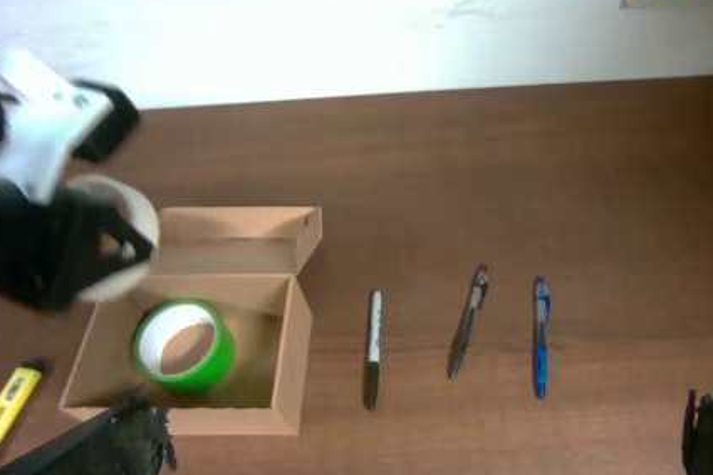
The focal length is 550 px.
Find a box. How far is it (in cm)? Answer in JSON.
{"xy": [235, 250], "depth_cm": 65.4}
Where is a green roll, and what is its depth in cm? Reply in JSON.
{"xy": [180, 314], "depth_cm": 58.7}
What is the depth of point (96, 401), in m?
0.52
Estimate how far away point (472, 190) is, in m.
0.73
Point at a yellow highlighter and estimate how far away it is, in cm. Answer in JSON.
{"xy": [26, 376], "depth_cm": 57.6}
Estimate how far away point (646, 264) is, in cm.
66.2
